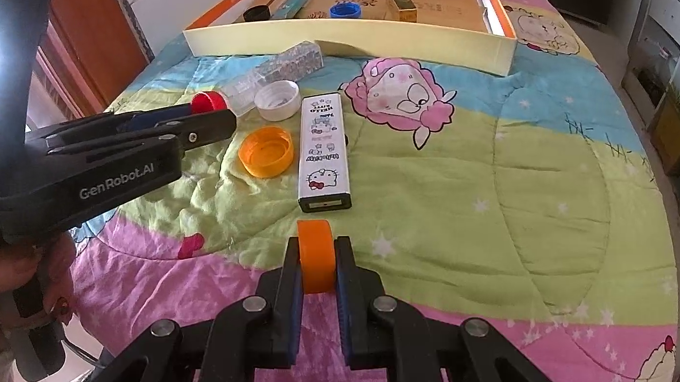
the orange cap @ (317,257) length = 1.1 inches
the orange cap @ (317,257) grasp width = 0.5 inches
the orange cap @ (317,257) camera range = 3.9 inches
